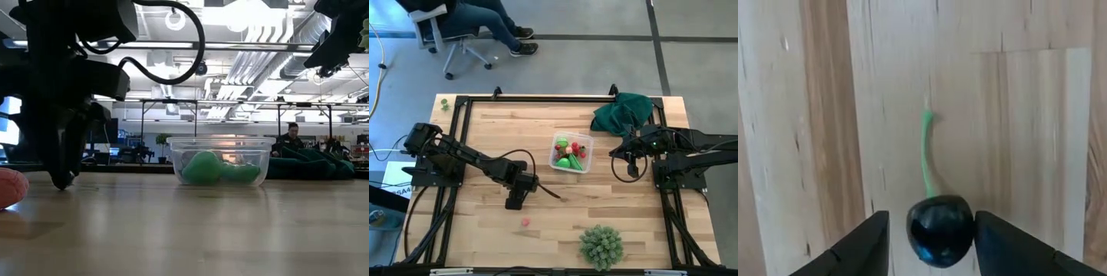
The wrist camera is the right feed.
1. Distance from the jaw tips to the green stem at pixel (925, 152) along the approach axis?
Around 0.7in
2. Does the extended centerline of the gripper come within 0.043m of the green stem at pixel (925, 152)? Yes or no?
Yes
